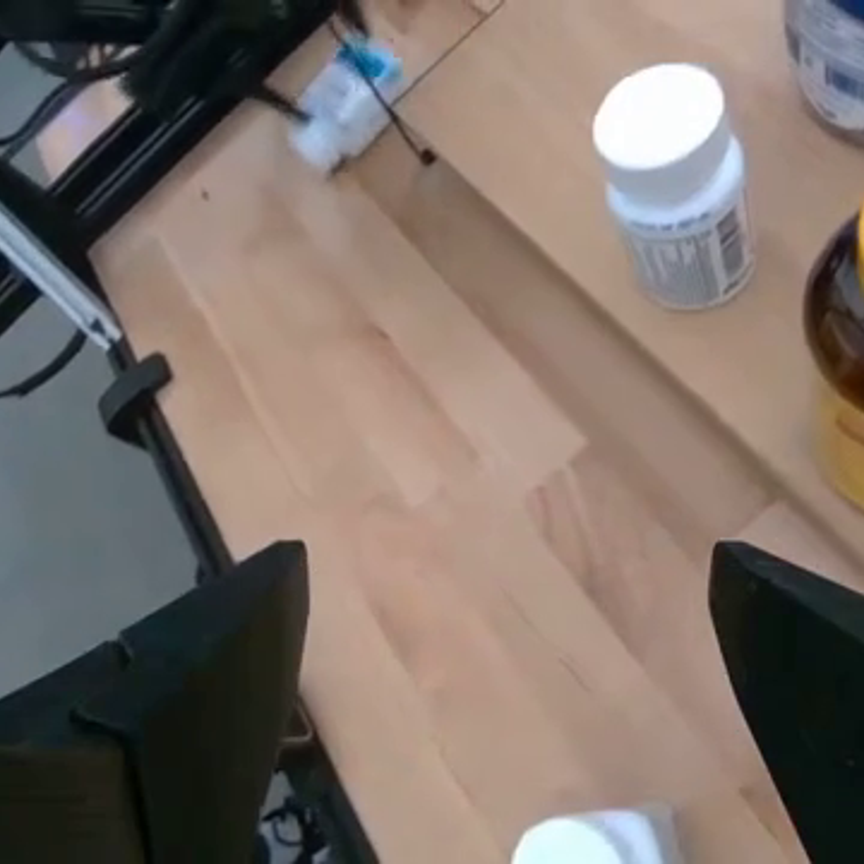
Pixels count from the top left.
Query: Is the small white bottle at (668, 145) narrow enough for the robot's fingers, which open to 8cm? True or false?
Result: True.
Query: Keeping the camera still, which direction would the small white bottle at (668, 145) have to move to be centred left-to-right in the image? Answer left or right.
Result: Left.
